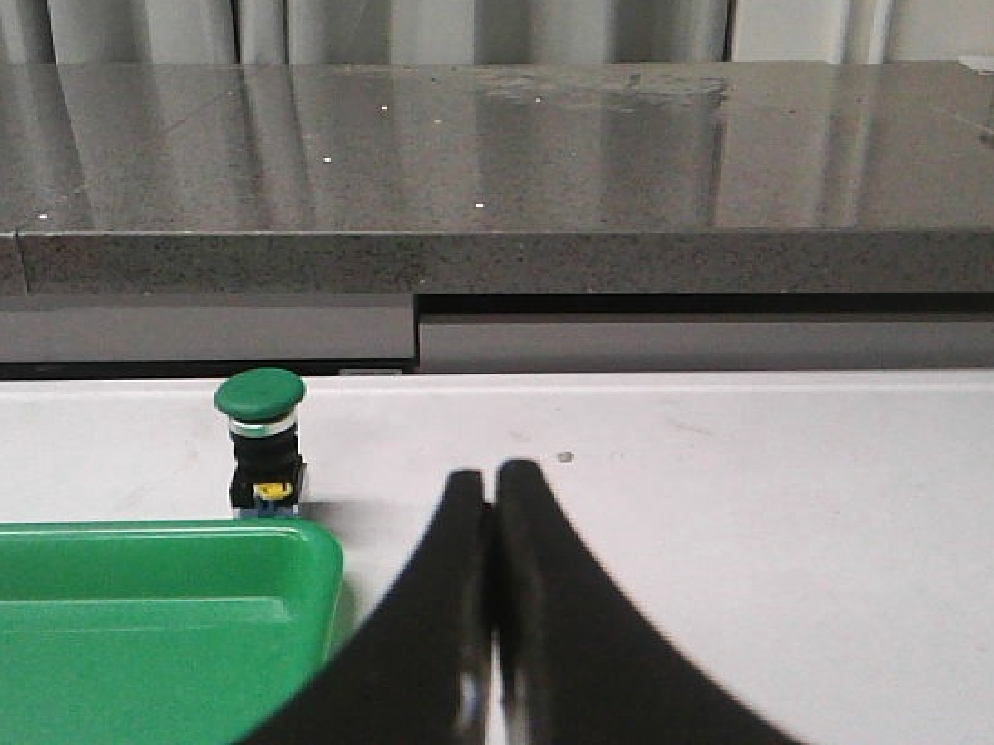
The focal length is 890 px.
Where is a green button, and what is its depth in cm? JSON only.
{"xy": [258, 395], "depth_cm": 39.3}
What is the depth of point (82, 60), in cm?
108.4
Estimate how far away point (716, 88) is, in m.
0.93
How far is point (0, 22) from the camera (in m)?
1.08
